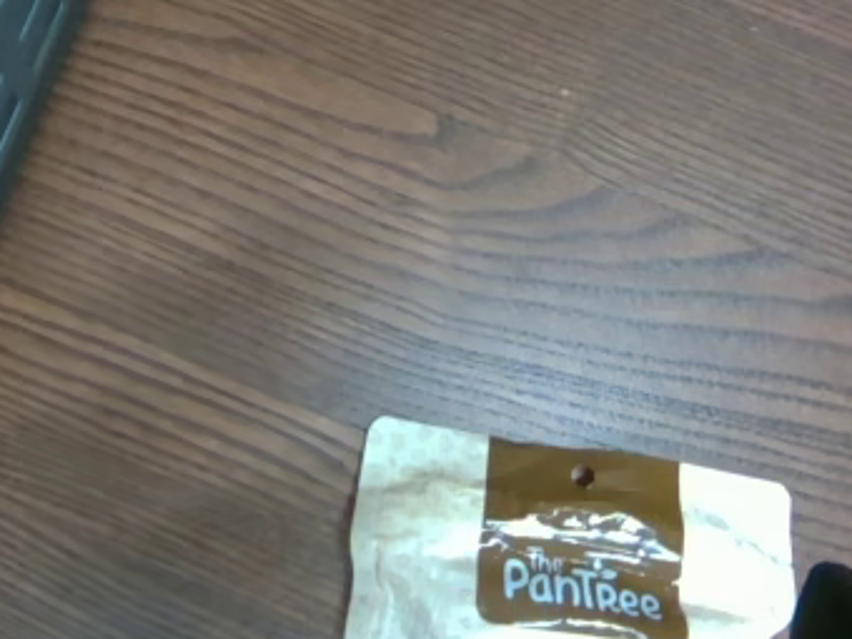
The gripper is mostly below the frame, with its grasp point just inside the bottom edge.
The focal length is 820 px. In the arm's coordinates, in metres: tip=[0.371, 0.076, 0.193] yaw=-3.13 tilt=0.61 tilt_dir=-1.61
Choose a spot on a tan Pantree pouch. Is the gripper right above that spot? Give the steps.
Tan Pantree pouch: at (575, 597)
Where the gripper would land: (319, 499)
Offset right in the image ≈ 0.087 m
Offset up in the image ≈ -0.031 m
Image right, in the arm's axes = (cos(yaw), sin(yaw)) = (cos(-3.13), sin(-3.13)) = (-1.000, -0.012)
Image up, in the arm's axes = (-sin(yaw), cos(yaw)) = (0.012, -1.000)
Move = offset right × image right + offset up × image up = 0.087 × (-1.000, -0.012) + (-0.031) × (0.012, -1.000) = (-0.087, 0.030) m
Target = tip + move = (0.371, 0.076) + (-0.087, 0.030) = (0.284, 0.106) m
Distance to move = √((-0.087)² + 0.030²) = 0.092 m
Lined up (within 0.02 m)? 0.092 ≥ 0.02, so no
